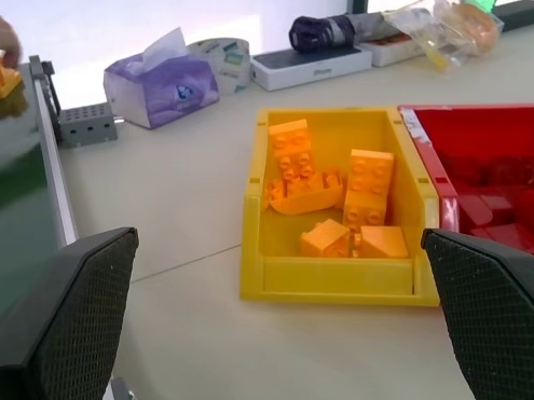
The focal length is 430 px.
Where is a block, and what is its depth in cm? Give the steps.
Position in the image: (329, 237)
Opposite edges: (300, 238), (348, 238)
Span in the image = 348 - 300 = 48 px
Actual span ≈ 3.4 cm
Distance from the camera = focal length * actual span / span in the image = 430 * 3.4 / 48 = 30.5 cm
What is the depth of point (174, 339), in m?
0.270
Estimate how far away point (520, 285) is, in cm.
6.8
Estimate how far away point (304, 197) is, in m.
0.356
